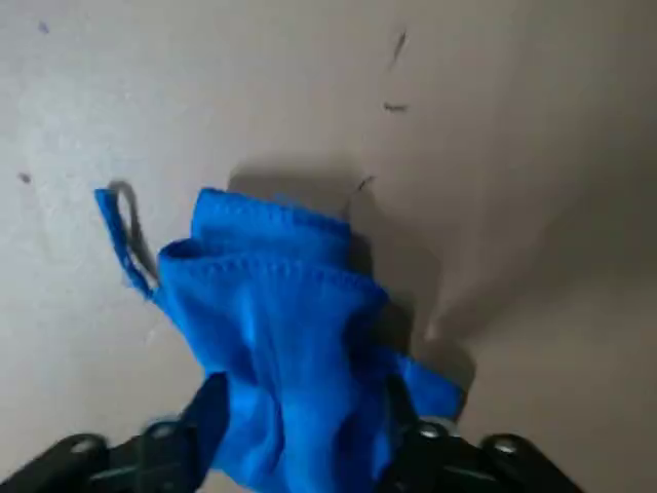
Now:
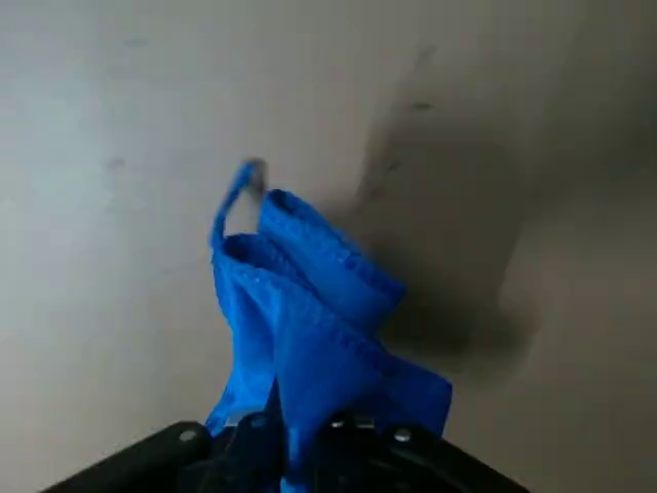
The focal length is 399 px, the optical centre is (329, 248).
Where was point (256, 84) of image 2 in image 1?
[207, 76]
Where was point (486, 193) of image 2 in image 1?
[483, 206]
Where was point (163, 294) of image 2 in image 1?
[106, 328]
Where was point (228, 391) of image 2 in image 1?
moved
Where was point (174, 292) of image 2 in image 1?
[118, 325]
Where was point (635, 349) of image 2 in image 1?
out of view
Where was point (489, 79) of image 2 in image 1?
[484, 69]
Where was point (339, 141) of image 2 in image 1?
[308, 144]
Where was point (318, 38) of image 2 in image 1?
[280, 20]
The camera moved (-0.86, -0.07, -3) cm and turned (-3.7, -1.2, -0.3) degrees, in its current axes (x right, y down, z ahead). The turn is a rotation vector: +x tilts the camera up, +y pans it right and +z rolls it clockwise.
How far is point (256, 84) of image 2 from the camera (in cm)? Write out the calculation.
Match in image 1: (207, 76)
Lens distortion: small
With the camera's turn undone = (207, 76) rotated by (3.7, 1.2, 0.3) degrees = (213, 45)
Disparity in x = 213 − 256 = -43 px
Pixels from centre = 213 − 329 = -116 px
Depth = (focal length × move right − pixels from centre × move ahead) ÷ disparity = (399 × (-0.86) − (-116) × (-3)) ÷ (-43) = (-343.14 − 348) ÷ (-43) = -691.14 ÷ (-43) = 16.1 cm
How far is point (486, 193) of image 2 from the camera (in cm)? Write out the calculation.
Match in image 1: (483, 206)
Lens distortion: small
With the camera's turn undone = (483, 206) rotated by (3.7, 1.2, 0.3) degrees = (494, 180)
Disparity in y = 180 − 193 = -13 px
Pixels from centre = 180 − 248 = -68 px
Depth = (focal length × move down − pixels from centre × move ahead) ÷ disparity = (399 × (-0.07) − (-68) × (-3)) ÷ (-13) = (-27.93 − 204) ÷ (-13) = -231.93 ÷ (-13) = 17.8 cm
